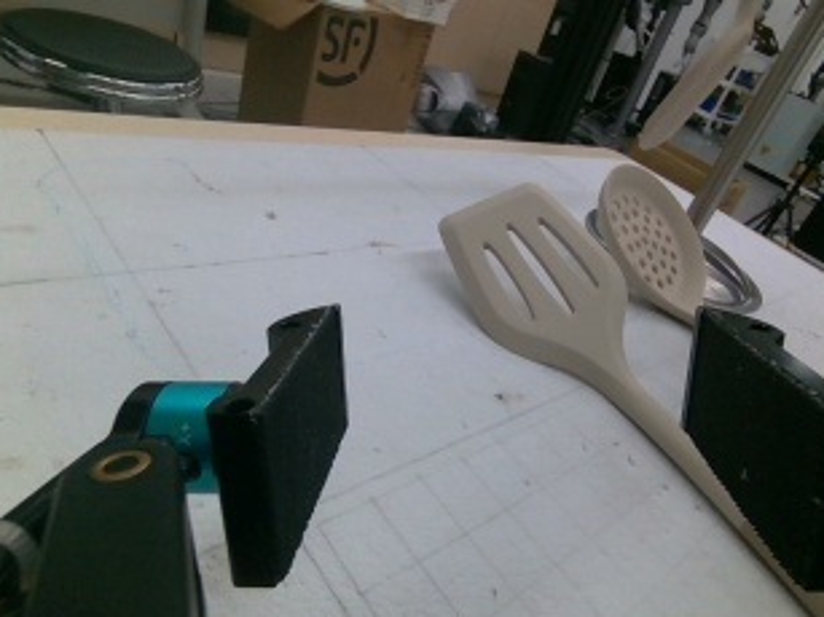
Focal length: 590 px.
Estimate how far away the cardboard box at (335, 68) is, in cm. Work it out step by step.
Physical size ≈ 54.4 cm
Edges: (245, 62), (419, 74)
Size in pixels = sqrt((419 - 245)^2 + (74 - 62)^2) = 174 px
Depth = focal length * physical size / size in pixels = 590 * 54.4 / 174 = 184.5 cm
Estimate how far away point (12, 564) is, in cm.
5.6
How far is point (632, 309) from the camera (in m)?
0.36
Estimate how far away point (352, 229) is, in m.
0.32
